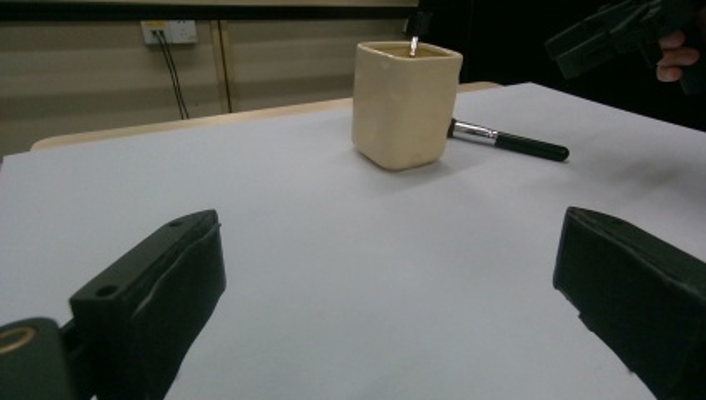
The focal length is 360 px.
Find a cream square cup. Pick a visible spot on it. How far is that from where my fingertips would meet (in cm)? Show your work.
Where the fingertips would meet: pixel (384, 223), depth ≈ 11.4 cm
Cream square cup: pixel (405, 87), depth ≈ 30.9 cm
Forward = object depth - fingertip depth = 30.9 - 11.4 = 19.5 cm
Right of the fingertips ≈ 3.5 cm
Down from the fingertips ≈ -10.4 cm
Distance = sqrt(forward^2 + right^2 + down^2) = sqrt(19.5^2 + 3.5^2 + (-10.4)^2) = 22.4 cm
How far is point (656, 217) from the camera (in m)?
0.318
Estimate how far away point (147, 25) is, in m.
1.200
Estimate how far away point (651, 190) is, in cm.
35.9
